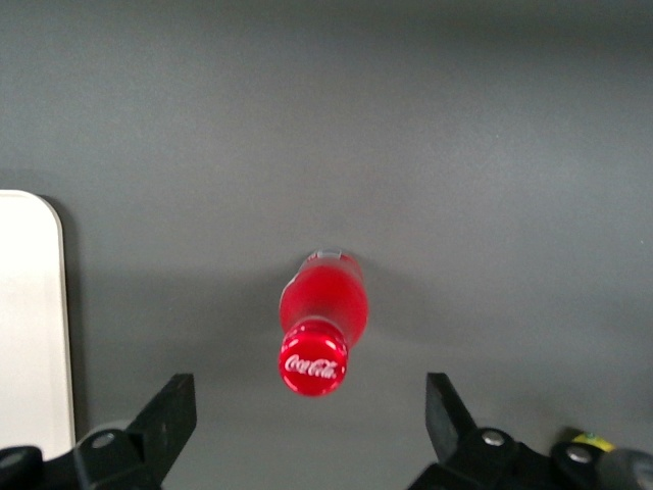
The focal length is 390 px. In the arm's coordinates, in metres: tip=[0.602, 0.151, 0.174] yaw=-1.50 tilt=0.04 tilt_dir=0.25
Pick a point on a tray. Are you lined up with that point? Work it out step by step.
Tray: pixel (31, 317)
Where the gripper would land: (306, 379)
Offset right in the image ≈ -0.240 m
Offset up in the image ≈ -0.015 m (measured in the arm's xy plane; from this camera angle, the point appears above the landing spot)
Image right, in the arm's axes = (cos(yaw), sin(yaw)) = (cos(-1.50), sin(-1.50)) = (0.071, -0.997)
Image up, in the arm's axes = (-sin(yaw), cos(yaw)) = (0.997, 0.071)
Move = offset right × image right + offset up × image up = -0.240 × (0.071, -0.997) + (-0.015) × (0.997, 0.071) = (-0.032, 0.238) m
New position = tip + move = (0.602, 0.151) + (-0.032, 0.238) = (0.570, 0.389) m
Distance to move = √((-0.032)² + 0.238²) = 0.240 m
Lined up (within 0.02 m)? 0.240 ≥ 0.02, so no
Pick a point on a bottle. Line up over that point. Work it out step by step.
Bottle: pixel (318, 322)
Where the gripper would land: (306, 379)
Offset right in the image ≈ 0.005 m
Offset up in the image ≈ 0.021 m
Image right, in the arm's axes = (cos(yaw), sin(yaw)) = (cos(-1.50), sin(-1.50)) = (0.071, -0.997)
Image up, in the arm's axes = (-sin(yaw), cos(yaw)) = (0.997, 0.071)
Move = offset right × image right + offset up × image up = 0.005 × (0.071, -0.997) + 0.021 × (0.997, 0.071) = (0.021, -0.003) m
New position = tip + move = (0.602, 0.151) + (0.021, -0.003) = (0.623, 0.148) m
Distance to move = √(0.021² + (-0.003)²) = 0.021 m
Lined up before moving (within 0.02 m)? 0.021 ≥ 0.02, so no
